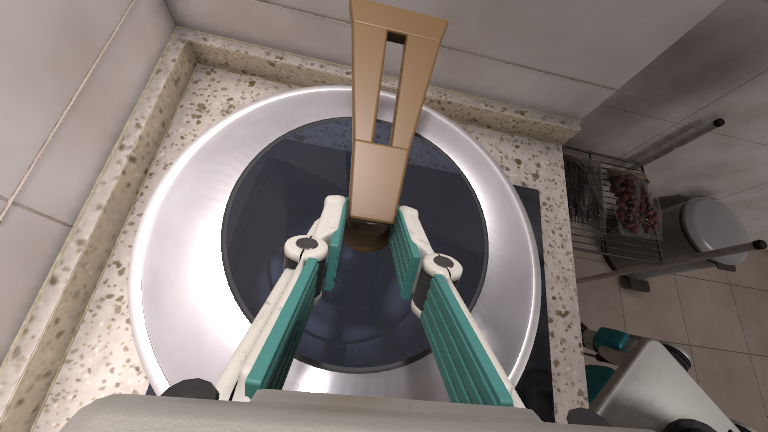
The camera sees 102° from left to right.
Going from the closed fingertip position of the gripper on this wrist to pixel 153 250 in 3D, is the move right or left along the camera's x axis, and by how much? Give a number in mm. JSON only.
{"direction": "left", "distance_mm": 146}

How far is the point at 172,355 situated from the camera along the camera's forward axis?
0.189 meters

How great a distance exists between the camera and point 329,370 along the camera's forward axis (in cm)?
18.0

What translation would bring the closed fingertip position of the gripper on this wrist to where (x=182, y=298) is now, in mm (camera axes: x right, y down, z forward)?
(-115, 41, 18)

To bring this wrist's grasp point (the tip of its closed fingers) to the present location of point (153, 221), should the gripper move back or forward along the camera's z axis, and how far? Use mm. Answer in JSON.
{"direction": "forward", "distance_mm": 52}

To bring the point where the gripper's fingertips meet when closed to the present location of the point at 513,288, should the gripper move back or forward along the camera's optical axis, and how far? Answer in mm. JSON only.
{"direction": "forward", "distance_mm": 58}

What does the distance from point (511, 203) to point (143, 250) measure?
286mm

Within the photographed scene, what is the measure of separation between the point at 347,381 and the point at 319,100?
0.686 feet

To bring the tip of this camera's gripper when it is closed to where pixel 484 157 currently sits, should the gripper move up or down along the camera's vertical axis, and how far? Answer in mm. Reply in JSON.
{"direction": "up", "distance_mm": 62}

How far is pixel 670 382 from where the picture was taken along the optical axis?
65.1cm

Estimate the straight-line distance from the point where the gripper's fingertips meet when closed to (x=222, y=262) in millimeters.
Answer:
95

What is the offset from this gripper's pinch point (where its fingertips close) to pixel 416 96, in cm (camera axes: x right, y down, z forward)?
(2.8, -8.3, 1.9)

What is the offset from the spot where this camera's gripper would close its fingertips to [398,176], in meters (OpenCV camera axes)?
(0.016, -0.032, 0.006)

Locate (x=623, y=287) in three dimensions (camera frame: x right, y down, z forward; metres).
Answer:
(1.036, 0.309, 1.350)

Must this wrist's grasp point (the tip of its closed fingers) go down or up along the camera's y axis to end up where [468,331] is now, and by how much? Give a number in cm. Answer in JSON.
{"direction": "down", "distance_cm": 2.6}

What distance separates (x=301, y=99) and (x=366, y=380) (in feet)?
0.710

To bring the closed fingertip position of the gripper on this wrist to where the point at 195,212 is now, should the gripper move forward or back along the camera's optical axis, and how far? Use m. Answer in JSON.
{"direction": "forward", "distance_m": 0.033}

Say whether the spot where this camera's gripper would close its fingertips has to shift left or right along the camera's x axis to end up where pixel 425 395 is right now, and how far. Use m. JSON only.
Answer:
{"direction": "right", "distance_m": 0.033}

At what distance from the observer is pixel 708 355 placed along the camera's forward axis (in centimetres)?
130.9

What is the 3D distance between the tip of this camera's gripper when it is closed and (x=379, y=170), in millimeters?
36
